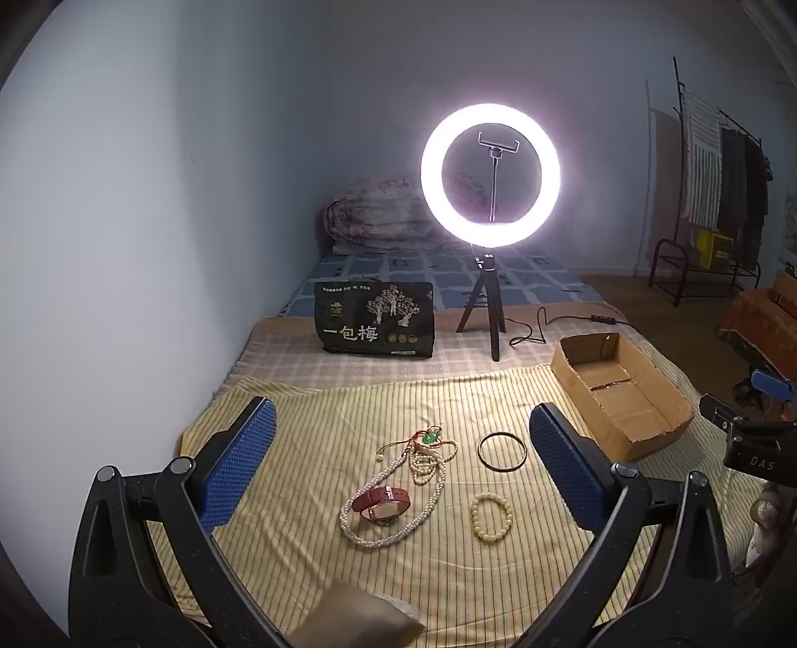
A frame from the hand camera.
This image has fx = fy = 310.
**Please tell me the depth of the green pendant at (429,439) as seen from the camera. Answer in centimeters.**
~42 cm

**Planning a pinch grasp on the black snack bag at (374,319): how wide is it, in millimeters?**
~147 mm

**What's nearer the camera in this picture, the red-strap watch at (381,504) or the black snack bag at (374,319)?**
the red-strap watch

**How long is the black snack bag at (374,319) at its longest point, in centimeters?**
~24 cm

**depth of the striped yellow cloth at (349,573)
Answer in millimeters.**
~242 mm

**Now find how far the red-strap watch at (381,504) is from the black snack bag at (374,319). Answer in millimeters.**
~364 mm

